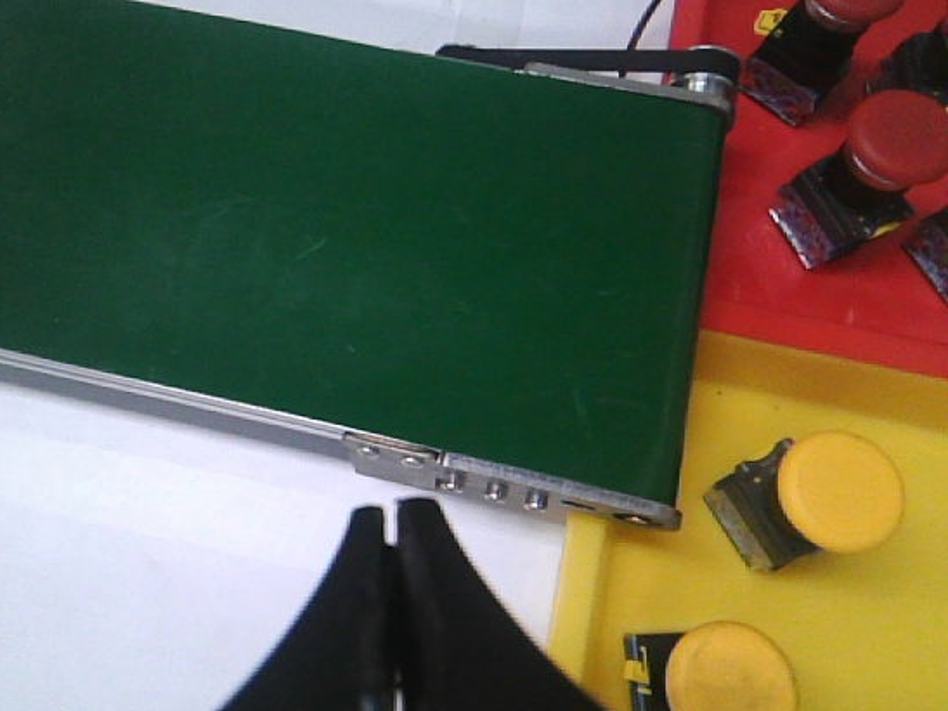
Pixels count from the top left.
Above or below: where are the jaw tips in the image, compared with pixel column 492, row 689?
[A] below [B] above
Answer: [B] above
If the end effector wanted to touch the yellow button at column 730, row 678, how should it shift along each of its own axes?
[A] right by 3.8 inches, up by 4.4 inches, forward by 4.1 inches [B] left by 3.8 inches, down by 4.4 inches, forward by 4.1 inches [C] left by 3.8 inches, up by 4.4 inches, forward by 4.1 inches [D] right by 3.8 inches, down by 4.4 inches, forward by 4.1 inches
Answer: [D] right by 3.8 inches, down by 4.4 inches, forward by 4.1 inches
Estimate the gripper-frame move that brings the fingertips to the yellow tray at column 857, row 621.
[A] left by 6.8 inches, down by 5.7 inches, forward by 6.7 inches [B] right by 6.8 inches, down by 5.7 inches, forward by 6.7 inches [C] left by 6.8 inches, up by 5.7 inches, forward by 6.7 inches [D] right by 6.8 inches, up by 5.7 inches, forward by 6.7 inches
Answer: [B] right by 6.8 inches, down by 5.7 inches, forward by 6.7 inches
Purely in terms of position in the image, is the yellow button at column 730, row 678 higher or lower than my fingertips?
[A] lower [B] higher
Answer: [A] lower
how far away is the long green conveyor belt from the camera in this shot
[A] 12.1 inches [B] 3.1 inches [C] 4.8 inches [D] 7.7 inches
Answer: [A] 12.1 inches
